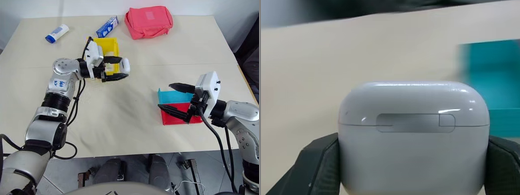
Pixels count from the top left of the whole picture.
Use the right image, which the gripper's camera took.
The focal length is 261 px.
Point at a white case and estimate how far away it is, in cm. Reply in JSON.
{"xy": [414, 143], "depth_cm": 8.7}
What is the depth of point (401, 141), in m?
0.09
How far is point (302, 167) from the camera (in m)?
0.07
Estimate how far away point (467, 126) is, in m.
0.09
